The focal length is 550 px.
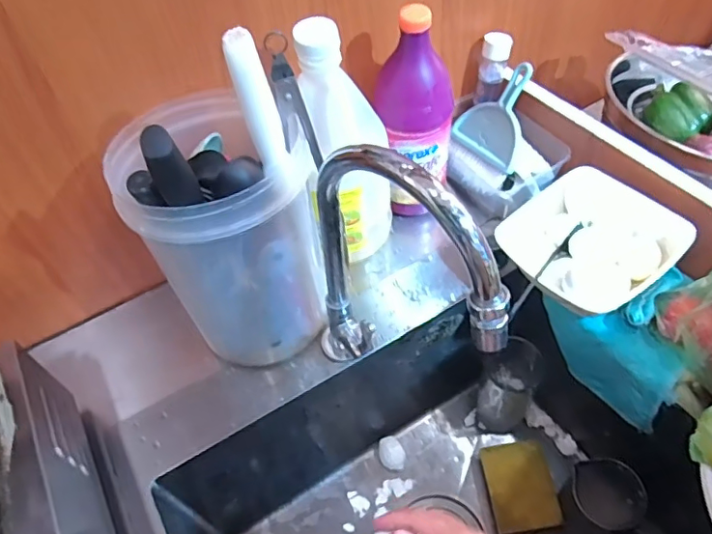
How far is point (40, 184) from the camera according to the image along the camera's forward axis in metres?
0.507

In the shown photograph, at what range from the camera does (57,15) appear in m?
0.428

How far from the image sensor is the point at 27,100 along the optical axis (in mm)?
458

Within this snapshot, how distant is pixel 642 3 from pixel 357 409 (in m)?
0.726

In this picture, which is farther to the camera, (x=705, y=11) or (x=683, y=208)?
(x=705, y=11)

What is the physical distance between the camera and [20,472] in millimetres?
398

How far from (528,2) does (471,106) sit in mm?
145

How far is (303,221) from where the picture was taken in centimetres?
48.0

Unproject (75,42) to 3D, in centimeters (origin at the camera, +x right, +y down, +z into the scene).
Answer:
(-22.8, -18.3, 44.7)

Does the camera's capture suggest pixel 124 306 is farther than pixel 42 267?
Yes

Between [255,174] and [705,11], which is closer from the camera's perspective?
[255,174]

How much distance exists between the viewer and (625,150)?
592mm

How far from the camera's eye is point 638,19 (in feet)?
2.681

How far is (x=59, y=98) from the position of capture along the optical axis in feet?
1.536

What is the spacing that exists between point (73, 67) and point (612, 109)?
1.876 ft

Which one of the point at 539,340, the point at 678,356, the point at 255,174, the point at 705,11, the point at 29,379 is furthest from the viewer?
the point at 705,11

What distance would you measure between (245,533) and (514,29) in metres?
0.712

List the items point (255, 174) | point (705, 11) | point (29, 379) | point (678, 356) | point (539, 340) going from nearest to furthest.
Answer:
point (255, 174)
point (29, 379)
point (678, 356)
point (539, 340)
point (705, 11)

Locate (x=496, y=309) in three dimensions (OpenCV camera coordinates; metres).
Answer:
(0.087, 0.026, 0.339)

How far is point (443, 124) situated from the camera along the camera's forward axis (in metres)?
0.597

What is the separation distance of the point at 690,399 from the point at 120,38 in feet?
2.000

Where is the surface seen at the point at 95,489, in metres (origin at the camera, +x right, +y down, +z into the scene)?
(-0.226, 0.193, 0.480)

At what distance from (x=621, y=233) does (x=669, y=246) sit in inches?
1.87
